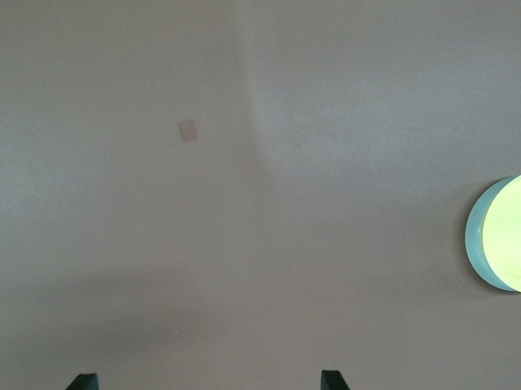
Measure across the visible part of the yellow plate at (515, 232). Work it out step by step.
True size ≈ 15.8 cm
Edge pixels: (512, 181), (512, 287)
Size in pixels = 287 − 181 = 106 px
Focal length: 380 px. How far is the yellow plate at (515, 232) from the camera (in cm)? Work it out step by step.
Depth = focal length × true size ÷ size in pixels = 380 × 15.8 ÷ 106 = 56.6 cm
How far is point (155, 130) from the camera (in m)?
0.547
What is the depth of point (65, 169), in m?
0.551
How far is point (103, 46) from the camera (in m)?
0.531
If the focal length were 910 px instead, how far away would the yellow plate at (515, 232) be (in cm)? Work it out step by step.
Depth = focal length × true size ÷ size in pixels = 910 × 15.8 ÷ 106 = 135.6 cm
